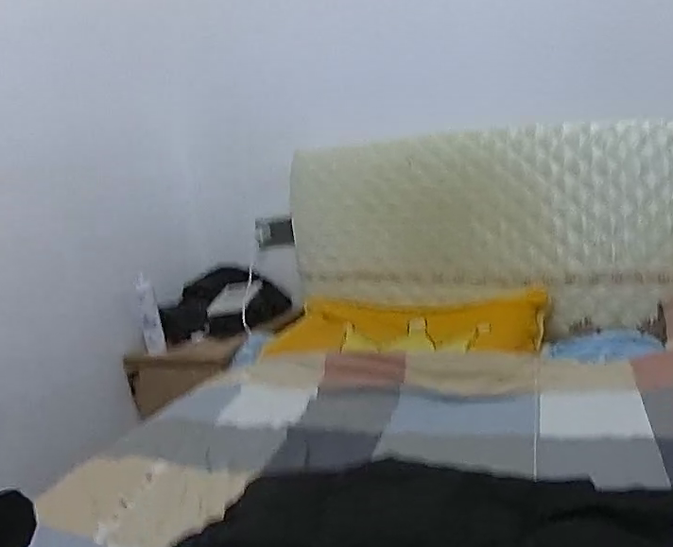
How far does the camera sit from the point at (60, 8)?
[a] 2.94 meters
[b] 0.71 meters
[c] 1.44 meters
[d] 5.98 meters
c
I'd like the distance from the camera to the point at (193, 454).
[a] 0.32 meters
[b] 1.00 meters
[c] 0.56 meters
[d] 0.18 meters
b
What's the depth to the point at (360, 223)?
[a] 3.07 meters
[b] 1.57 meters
b
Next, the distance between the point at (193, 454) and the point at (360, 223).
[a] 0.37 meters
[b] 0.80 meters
b
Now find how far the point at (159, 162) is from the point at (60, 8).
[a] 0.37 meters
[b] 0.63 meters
b
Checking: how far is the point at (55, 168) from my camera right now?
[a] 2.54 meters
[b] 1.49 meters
b
